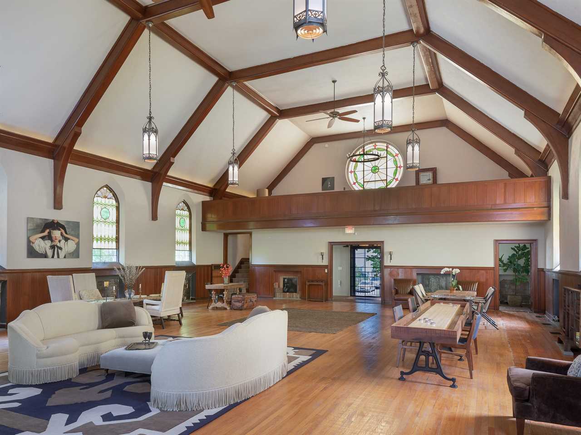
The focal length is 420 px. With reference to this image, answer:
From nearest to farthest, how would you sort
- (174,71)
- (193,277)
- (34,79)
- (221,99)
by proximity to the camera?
(34,79)
(174,71)
(221,99)
(193,277)

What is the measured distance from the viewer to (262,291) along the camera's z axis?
48.3 ft

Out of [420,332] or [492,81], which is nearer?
[420,332]

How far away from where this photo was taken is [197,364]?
3934 mm

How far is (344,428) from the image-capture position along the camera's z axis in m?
3.54

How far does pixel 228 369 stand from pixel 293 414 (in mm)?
756

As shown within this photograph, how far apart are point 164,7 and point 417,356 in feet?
23.4

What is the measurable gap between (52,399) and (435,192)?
381 inches

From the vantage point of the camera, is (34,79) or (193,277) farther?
(193,277)

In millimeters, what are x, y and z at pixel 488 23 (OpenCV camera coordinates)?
(2913, -2859, 6109)

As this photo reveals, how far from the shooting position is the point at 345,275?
15461mm

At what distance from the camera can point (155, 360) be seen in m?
4.06

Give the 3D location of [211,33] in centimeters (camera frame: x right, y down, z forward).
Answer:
(-163, -380, 856)

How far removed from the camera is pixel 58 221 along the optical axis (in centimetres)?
936

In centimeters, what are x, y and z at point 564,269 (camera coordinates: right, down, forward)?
(526, 100, 796)

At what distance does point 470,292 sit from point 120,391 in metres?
6.98

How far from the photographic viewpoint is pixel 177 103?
10.4 meters

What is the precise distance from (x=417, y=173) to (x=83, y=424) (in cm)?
1192

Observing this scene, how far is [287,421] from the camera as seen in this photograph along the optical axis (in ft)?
12.1

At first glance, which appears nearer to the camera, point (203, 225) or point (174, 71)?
point (174, 71)

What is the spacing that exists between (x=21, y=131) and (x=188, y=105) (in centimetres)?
378

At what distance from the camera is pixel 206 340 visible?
4004 mm

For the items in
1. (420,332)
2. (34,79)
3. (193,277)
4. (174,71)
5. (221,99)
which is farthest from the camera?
(193,277)
